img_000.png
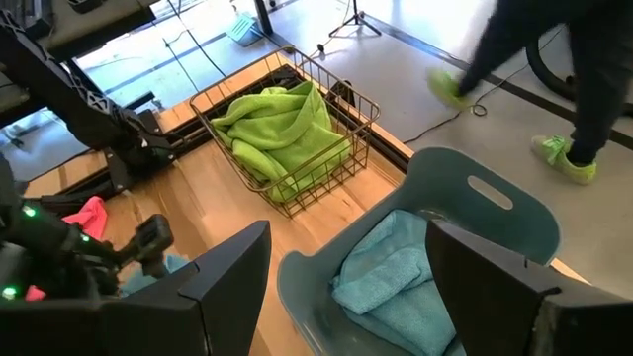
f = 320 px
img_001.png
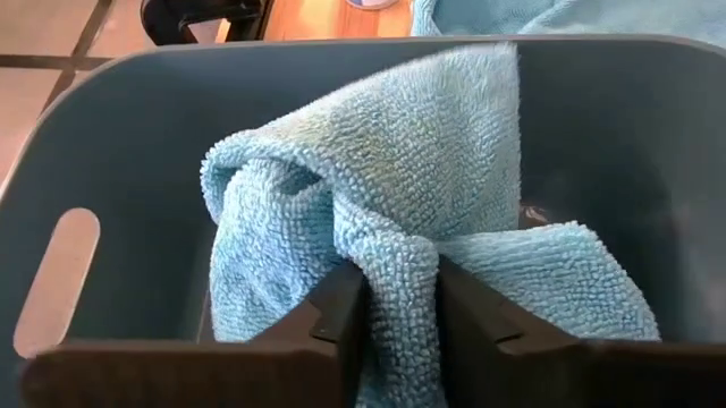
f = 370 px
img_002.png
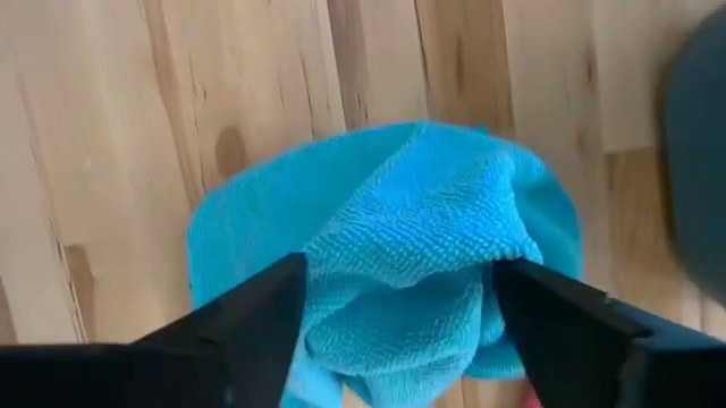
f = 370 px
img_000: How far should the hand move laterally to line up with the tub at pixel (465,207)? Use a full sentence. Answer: Lining my fingers up with the tub at pixel (465,207) takes a sideways move of 0.182 metres right.
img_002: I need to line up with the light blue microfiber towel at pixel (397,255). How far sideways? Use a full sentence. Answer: The lateral move that lines the hand up with the light blue microfiber towel at pixel (397,255) is 0.003 metres left.
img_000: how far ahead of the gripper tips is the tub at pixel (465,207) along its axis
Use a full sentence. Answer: Along the tool axis, the tub at pixel (465,207) sits beyond the tool tip by 0.296 metres.
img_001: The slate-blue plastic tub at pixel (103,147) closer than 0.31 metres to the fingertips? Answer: yes
